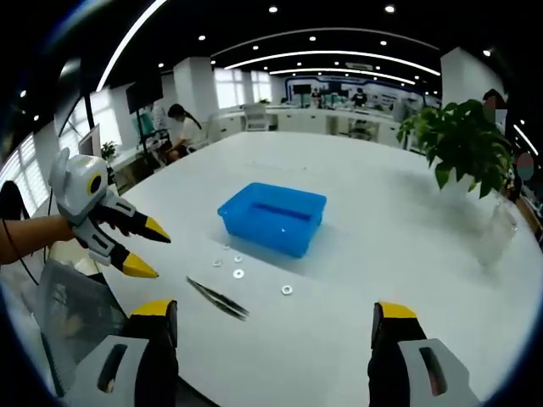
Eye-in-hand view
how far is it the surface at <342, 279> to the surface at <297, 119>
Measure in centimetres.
271.3cm
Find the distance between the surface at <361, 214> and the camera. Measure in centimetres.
34.8cm
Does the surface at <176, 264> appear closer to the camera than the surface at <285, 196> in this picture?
yes
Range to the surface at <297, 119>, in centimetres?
242.6cm
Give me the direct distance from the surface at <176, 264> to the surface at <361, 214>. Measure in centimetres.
37.5cm
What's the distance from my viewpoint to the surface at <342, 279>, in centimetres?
23.7cm
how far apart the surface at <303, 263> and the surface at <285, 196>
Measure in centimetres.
14.2cm
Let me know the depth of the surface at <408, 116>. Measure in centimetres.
202.6cm
